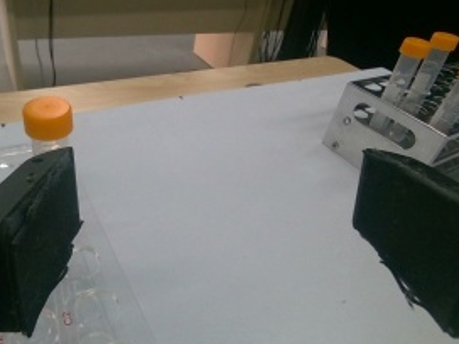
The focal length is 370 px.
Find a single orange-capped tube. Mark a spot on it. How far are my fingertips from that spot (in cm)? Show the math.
Where the fingertips would meet: at (210, 169), depth ~ 11.2 cm
Single orange-capped tube: at (48, 122), depth ~ 15.5 cm
Forward = object depth - fingertip depth = 15.5 - 11.2 = 4.3 cm
Right of the fingertips ~ -6.5 cm
Down from the fingertips ~ -1.9 cm
Total distance = sqrt(forward**2 + right**2 + down**2) = sqrt(4.3**2 + (-6.5)**2 + (-1.9)**2) = 8.0 cm
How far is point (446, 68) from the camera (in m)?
0.430
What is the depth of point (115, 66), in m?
2.112
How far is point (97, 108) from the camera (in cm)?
43.6
